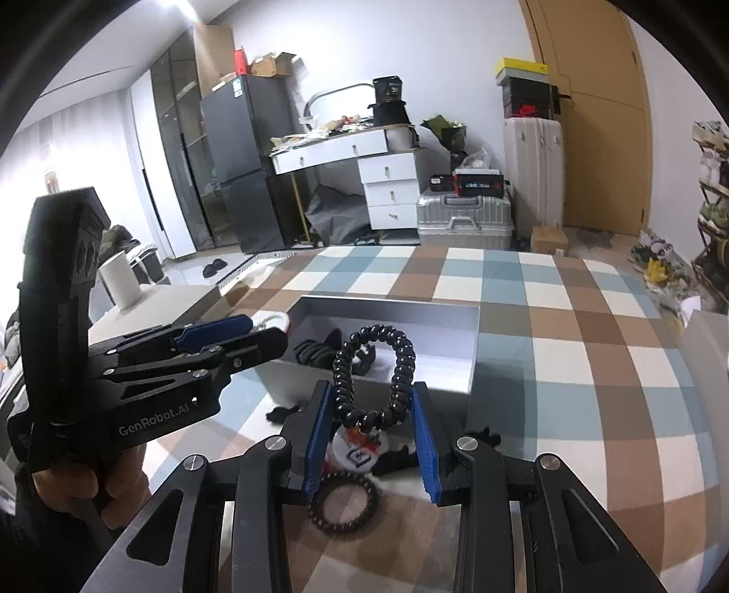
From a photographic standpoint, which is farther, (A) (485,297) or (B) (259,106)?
(B) (259,106)

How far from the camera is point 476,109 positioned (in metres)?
1.338

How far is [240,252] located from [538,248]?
88.15 inches

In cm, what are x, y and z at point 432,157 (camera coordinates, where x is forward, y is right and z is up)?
(165.1, 40.0, 107.3)

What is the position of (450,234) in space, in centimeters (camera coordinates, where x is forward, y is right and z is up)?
(128.9, 37.9, 40.0)

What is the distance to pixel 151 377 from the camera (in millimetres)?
99

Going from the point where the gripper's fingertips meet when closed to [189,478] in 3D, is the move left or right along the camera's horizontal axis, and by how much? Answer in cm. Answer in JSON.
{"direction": "left", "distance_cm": 5.1}

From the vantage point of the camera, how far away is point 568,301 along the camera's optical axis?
1.005 feet

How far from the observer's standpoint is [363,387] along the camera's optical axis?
186mm

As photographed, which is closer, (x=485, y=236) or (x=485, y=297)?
(x=485, y=297)

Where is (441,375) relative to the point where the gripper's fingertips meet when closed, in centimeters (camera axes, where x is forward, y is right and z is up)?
(12.2, 6.3, -1.8)

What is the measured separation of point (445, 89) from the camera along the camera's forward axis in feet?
4.340

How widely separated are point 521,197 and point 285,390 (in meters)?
1.469

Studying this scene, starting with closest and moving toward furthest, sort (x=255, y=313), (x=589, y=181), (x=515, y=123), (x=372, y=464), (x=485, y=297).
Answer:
1. (x=372, y=464)
2. (x=485, y=297)
3. (x=255, y=313)
4. (x=515, y=123)
5. (x=589, y=181)

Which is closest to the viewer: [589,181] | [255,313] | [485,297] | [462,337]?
[462,337]

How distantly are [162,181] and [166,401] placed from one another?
123.10 inches

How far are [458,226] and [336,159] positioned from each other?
2.696 ft

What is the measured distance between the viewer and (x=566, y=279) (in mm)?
347

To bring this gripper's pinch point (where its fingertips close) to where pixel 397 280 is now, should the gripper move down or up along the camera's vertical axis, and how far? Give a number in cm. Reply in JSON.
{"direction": "up", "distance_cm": 9.1}

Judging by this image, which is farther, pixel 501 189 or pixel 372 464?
pixel 501 189

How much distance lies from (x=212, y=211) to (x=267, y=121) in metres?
1.016

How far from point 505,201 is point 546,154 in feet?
1.279

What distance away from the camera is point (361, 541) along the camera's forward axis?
5.57 inches

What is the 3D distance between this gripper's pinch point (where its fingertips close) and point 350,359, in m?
0.020

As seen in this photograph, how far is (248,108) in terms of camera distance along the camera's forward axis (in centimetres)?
136.2

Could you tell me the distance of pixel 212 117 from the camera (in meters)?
1.427

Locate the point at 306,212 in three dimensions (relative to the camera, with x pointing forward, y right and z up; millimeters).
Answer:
(1856, -470, 738)
